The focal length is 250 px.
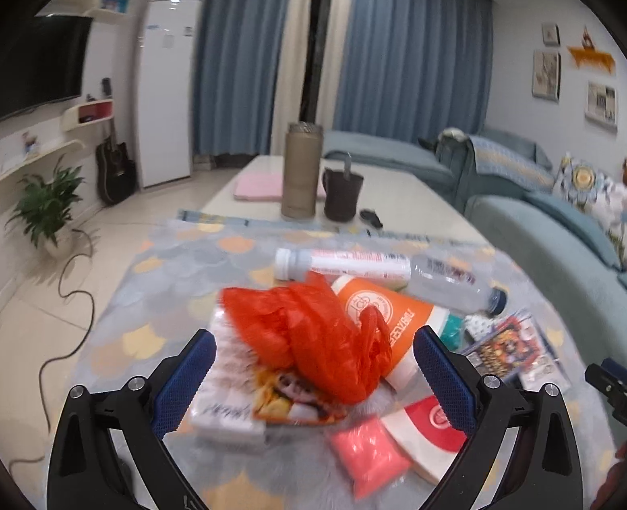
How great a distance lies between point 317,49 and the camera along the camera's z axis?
1.680 metres

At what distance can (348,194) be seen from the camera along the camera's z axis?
1.565 feet

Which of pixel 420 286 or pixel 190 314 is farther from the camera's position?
pixel 420 286

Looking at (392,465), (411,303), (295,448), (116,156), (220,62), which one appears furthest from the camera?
(220,62)

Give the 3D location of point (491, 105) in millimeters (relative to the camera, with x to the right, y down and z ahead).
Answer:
(1760, -1510, 1646)

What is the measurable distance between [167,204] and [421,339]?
180.1cm

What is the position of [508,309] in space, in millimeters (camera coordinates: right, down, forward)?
(323, 87, 309)

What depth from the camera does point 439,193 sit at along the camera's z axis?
1.188m

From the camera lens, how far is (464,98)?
1.722m

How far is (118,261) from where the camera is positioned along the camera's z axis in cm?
95.1

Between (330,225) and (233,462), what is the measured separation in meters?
0.422

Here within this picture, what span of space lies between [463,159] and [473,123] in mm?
1402

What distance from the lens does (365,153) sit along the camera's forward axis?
3.792ft

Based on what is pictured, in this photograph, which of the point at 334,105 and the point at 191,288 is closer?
the point at 191,288

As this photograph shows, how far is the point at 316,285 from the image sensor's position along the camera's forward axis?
185 mm

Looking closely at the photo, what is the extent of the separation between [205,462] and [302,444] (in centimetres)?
8.0

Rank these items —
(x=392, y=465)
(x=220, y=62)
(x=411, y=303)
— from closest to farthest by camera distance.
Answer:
(x=392, y=465) → (x=411, y=303) → (x=220, y=62)

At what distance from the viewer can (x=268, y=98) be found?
1.808 m

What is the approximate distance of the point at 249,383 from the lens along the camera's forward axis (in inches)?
5.99

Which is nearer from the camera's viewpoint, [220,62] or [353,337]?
[353,337]

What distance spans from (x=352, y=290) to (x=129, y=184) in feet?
6.953

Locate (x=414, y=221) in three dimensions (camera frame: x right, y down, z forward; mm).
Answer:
(243, -82, 560)

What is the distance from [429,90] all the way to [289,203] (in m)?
2.181
